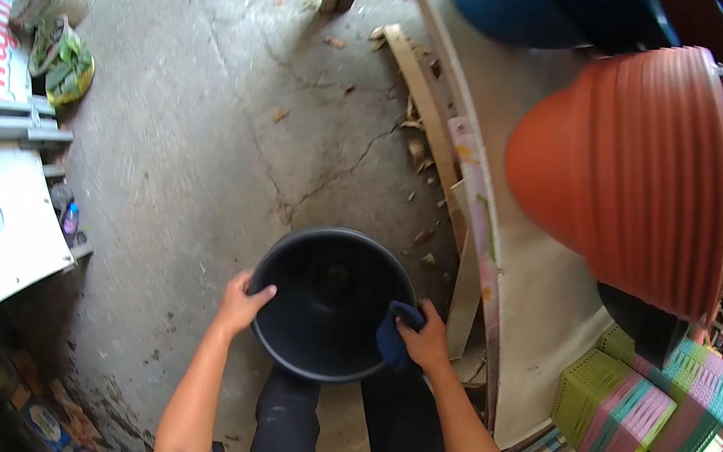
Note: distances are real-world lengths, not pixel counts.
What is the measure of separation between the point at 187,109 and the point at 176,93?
7.6 cm

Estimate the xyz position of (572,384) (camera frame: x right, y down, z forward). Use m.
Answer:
(0.589, 0.410, 0.549)

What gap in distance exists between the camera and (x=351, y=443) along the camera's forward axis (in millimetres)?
1039

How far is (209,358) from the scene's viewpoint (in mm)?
365

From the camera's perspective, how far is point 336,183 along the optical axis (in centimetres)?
85.4

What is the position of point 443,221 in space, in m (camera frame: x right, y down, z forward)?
(0.273, -0.018, 0.947)

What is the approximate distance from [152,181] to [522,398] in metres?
1.243

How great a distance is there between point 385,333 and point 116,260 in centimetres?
92.3

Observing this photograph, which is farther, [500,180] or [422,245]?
[422,245]

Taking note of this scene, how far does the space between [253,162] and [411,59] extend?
56.7 centimetres

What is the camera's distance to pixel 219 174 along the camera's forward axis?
0.779 m

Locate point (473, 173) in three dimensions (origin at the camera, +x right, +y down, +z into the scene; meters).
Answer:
(0.188, -0.090, 0.462)

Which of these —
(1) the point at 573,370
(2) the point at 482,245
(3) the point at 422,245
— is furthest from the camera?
(3) the point at 422,245

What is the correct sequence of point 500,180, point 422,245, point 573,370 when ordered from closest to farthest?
point 500,180 → point 573,370 → point 422,245

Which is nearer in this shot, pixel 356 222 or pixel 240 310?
pixel 240 310

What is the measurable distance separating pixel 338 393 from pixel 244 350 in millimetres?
390

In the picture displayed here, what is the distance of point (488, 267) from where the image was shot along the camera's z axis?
19.39 inches

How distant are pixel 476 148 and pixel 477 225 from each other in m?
0.139

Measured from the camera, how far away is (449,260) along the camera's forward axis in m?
0.976

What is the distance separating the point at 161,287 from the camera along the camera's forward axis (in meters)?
0.796

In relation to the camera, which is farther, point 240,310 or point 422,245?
point 422,245

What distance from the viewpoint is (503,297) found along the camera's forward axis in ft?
1.591

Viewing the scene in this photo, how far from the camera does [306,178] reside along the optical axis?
832 millimetres
